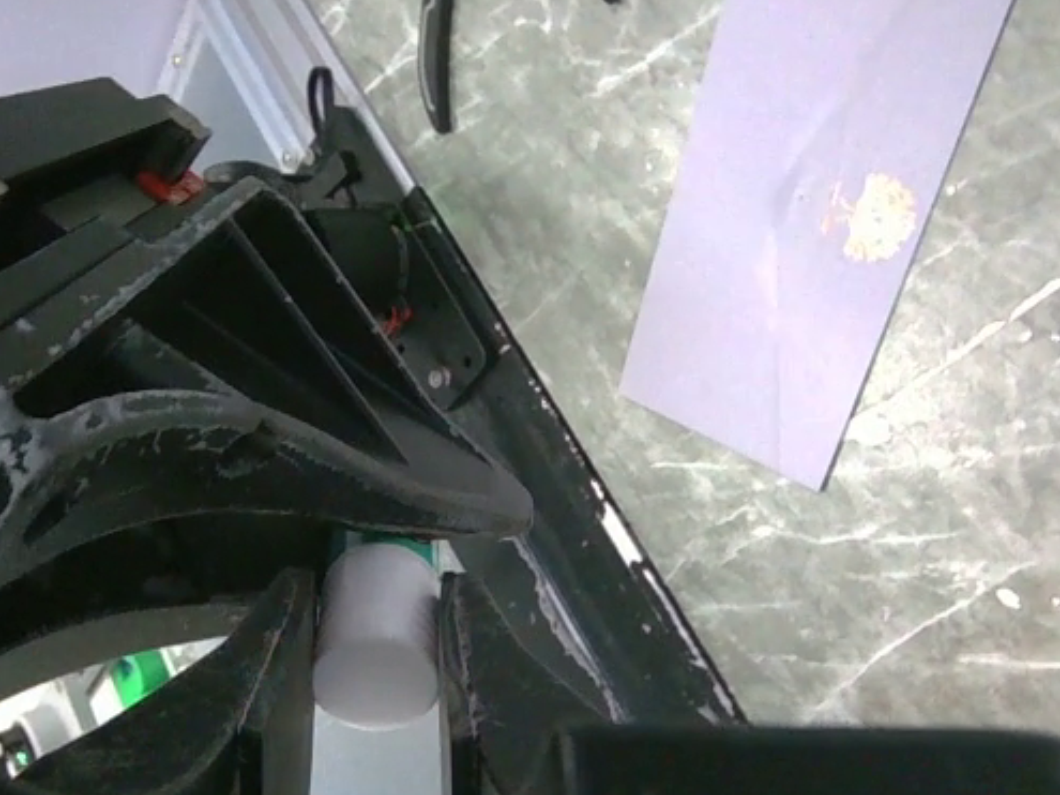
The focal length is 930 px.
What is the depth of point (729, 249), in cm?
40.2
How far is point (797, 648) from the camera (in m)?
0.41
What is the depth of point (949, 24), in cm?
32.6
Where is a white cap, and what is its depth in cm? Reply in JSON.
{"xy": [380, 643], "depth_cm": 10.7}
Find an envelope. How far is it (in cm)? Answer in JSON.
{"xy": [829, 198], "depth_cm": 36.7}
